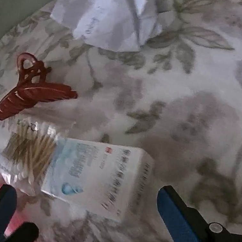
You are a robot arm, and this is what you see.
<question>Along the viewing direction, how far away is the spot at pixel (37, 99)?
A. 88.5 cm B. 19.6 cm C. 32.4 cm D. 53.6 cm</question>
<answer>B</answer>
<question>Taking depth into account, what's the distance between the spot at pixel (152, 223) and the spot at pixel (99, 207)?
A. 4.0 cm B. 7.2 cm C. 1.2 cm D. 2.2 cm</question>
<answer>A</answer>
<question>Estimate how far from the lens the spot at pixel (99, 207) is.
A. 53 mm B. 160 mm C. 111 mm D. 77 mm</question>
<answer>C</answer>
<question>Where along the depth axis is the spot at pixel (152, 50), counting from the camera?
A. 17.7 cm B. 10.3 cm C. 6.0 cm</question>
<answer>A</answer>
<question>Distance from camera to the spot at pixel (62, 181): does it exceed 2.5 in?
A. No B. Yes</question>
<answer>B</answer>
